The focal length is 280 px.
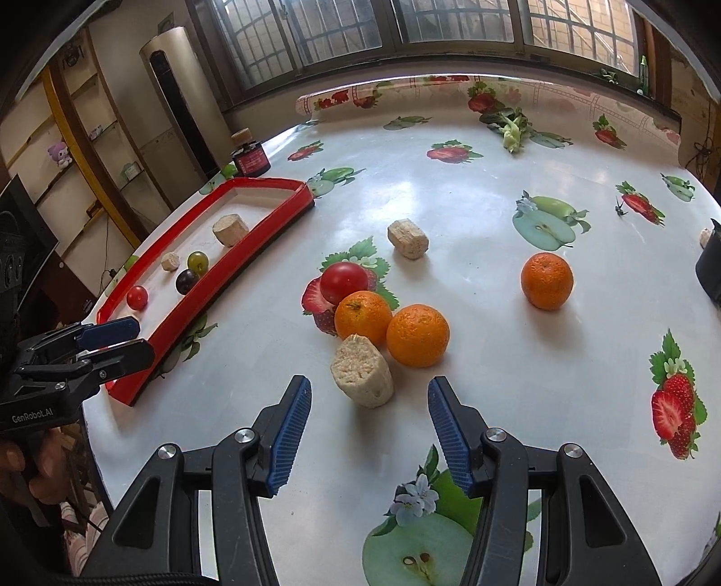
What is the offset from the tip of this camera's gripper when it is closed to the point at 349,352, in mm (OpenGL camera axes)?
(-10, 16, -5)

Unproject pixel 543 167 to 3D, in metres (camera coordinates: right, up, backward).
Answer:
(0.219, 0.179, -0.261)

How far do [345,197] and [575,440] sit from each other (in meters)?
0.299

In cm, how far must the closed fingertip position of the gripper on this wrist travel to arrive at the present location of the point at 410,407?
3.1

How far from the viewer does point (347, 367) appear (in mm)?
130

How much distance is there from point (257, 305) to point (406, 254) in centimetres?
12.7

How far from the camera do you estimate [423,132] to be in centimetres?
38.5

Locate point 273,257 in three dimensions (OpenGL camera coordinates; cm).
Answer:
(-9.0, 5.1, -25.2)

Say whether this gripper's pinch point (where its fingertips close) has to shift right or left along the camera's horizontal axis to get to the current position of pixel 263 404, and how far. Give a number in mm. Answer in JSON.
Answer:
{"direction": "left", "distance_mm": 68}

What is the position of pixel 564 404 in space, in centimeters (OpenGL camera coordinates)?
(10.9, -5.2, -11.9)

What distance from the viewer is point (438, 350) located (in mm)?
140

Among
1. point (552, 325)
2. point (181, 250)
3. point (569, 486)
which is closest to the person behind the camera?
point (569, 486)

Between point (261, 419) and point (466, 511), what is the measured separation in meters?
0.105

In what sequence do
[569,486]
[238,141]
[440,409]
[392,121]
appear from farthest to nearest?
[392,121], [238,141], [440,409], [569,486]

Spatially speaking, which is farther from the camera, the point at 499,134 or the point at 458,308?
the point at 499,134

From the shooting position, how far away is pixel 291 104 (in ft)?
4.371

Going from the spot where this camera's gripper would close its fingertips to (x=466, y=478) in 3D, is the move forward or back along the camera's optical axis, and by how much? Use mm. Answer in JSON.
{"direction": "back", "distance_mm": 66}

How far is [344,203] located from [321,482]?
0.844 feet

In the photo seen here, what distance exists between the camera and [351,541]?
10.4 centimetres

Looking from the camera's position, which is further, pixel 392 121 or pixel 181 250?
pixel 392 121

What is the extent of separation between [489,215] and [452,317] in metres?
0.117

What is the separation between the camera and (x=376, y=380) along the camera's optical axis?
4.92 inches

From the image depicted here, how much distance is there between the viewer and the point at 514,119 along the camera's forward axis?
0.317 meters

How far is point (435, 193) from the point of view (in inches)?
10.12

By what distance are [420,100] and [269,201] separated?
39.5 centimetres

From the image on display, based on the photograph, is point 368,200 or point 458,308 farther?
point 368,200

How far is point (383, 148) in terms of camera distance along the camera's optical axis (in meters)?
0.363
